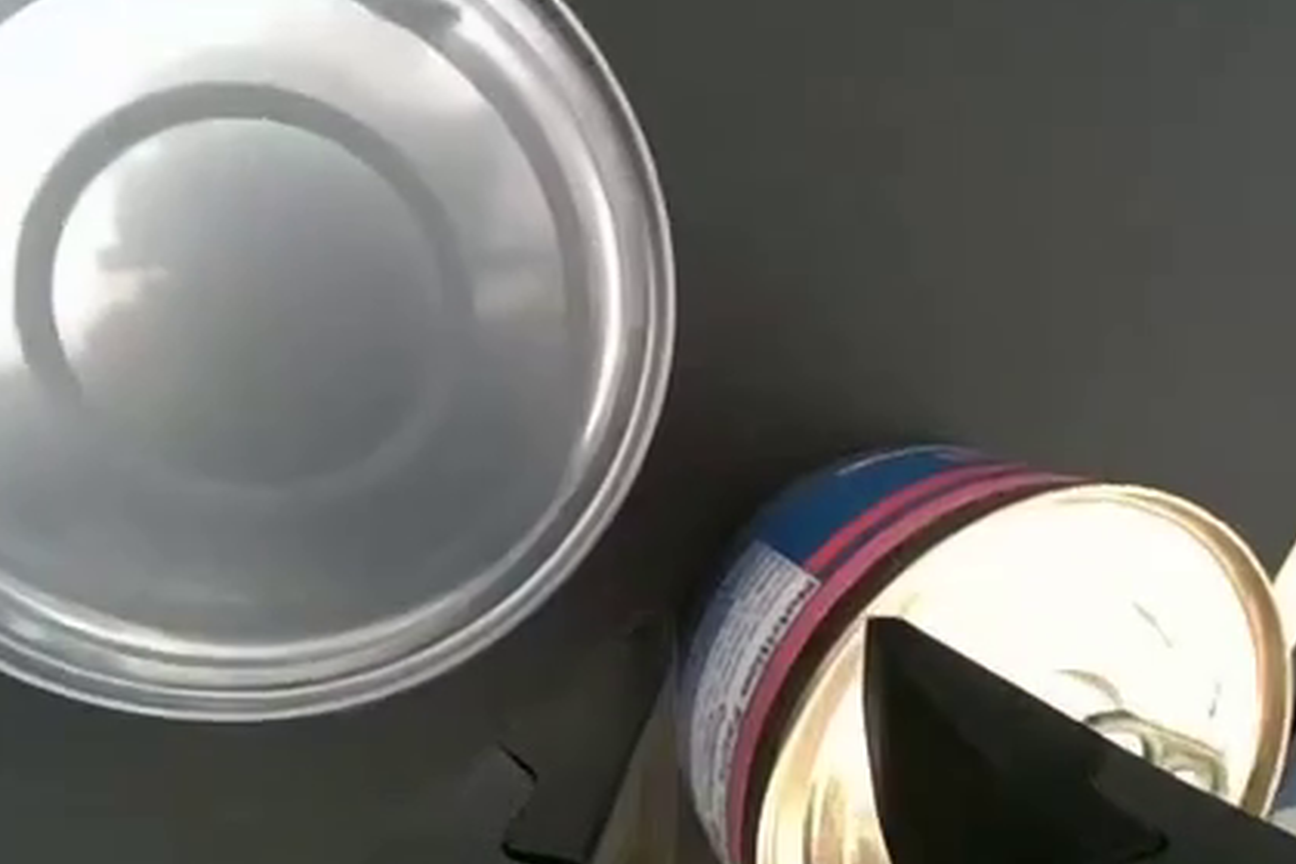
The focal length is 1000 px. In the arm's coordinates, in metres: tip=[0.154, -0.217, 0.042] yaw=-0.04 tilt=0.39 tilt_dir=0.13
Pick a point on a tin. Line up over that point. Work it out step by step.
Tin: pixel (1072, 578)
Where the gripper would land: (620, 544)
Error right in the image ≈ 0.048 m
Error up in the image ≈ 0.002 m
Image right, in the arm's axes = (cos(yaw), sin(yaw)) = (cos(-0.04), sin(-0.04)) = (0.999, -0.040)
Image up, in the arm's axes = (-sin(yaw), cos(yaw)) = (0.040, 0.999)
Move = error right × image right + error up × image up = 0.048 × (0.999, -0.040) + 0.002 × (0.040, 0.999) = (0.048, 0.000) m
New position = tip + move = (0.154, -0.217) + (0.048, 0.000) = (0.202, -0.217) m
Distance to move = √(0.048² + 0.000²) = 0.048 m
Lined up before moving (within 0.02 m)? 0.048 ≥ 0.02, so no
